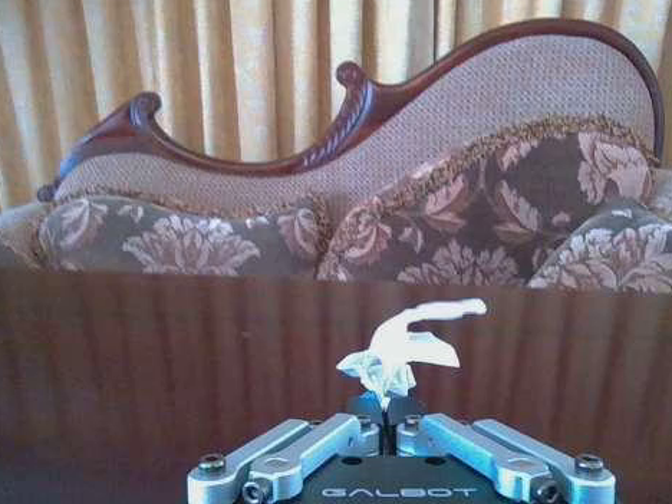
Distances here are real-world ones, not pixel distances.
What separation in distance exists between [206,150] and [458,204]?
3.908 feet

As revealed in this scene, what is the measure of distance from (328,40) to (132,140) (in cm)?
78.0

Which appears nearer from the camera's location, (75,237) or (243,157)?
(75,237)

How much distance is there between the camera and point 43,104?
215.9cm

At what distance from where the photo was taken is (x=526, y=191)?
1207 millimetres

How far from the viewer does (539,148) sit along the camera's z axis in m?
1.201

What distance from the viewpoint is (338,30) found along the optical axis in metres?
1.925

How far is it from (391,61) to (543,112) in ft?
2.297

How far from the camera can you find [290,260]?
1.358 metres

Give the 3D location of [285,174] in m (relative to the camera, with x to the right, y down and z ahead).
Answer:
(-0.138, -0.211, 1.552)

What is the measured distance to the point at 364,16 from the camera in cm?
189.7

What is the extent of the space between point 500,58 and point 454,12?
0.583 meters

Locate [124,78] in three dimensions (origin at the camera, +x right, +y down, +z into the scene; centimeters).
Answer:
(-77.1, -63.3, 209.5)

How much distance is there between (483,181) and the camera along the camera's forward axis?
4.036ft

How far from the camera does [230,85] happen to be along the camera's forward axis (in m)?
2.064

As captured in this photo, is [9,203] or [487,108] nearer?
[487,108]

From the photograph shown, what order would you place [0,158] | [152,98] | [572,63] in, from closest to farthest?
[572,63]
[152,98]
[0,158]
